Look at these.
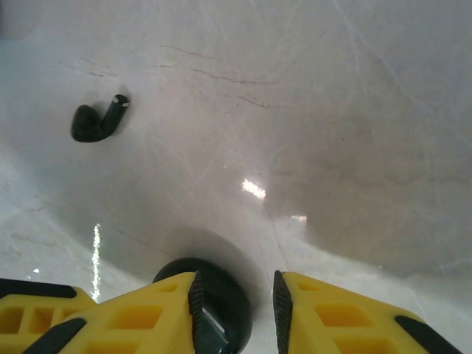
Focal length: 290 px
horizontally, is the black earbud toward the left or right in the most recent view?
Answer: left
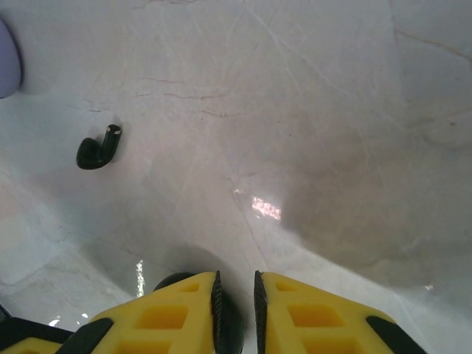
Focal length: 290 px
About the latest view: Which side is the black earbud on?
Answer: left
